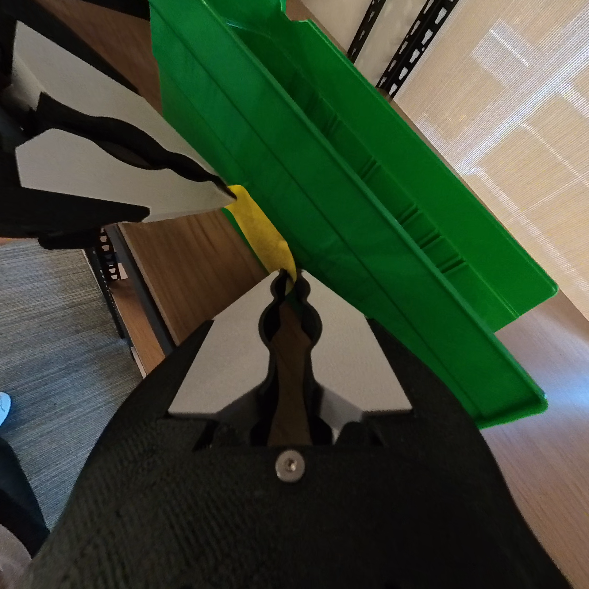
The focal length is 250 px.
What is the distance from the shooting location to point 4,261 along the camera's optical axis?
1093 millimetres

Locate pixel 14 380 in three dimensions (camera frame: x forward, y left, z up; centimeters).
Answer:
(93.6, 105.9, -32.7)

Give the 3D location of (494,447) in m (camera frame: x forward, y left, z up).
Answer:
(0.205, -0.166, -0.127)

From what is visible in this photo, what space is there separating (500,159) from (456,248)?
1.383 ft

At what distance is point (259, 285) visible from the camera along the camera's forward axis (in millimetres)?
117

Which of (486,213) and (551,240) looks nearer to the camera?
(486,213)

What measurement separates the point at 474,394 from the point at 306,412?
3.49 inches

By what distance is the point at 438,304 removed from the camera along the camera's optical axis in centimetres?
10.1

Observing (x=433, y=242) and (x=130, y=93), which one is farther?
(x=433, y=242)

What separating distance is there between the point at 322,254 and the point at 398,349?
7.1 cm

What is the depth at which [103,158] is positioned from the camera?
10.1 centimetres

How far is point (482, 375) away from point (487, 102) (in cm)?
57.6

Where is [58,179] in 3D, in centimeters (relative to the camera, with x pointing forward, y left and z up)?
(9.0, 8.6, 4.2)

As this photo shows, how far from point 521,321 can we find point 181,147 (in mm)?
430

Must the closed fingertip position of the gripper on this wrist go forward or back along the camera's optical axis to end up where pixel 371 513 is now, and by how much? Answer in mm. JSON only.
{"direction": "back", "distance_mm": 109}

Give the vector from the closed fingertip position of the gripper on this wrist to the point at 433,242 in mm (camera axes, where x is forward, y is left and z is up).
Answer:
(42, -111, 28)

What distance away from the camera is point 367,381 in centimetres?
7.2

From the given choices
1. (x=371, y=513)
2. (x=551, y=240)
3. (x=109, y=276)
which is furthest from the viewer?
(x=109, y=276)

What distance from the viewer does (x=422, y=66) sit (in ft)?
1.627

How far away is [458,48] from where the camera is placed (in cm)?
44.9

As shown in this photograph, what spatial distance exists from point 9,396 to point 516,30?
1.699 m

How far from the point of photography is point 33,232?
0.086 meters

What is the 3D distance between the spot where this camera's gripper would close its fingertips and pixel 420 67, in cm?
61.9

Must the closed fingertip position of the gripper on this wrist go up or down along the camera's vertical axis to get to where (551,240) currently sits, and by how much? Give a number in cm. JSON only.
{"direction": "up", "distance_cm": 8.3}

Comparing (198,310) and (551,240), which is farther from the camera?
(551,240)

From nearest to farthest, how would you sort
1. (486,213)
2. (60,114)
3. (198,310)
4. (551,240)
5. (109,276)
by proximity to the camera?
1. (60,114)
2. (198,310)
3. (486,213)
4. (551,240)
5. (109,276)

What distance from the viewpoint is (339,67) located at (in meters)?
0.190
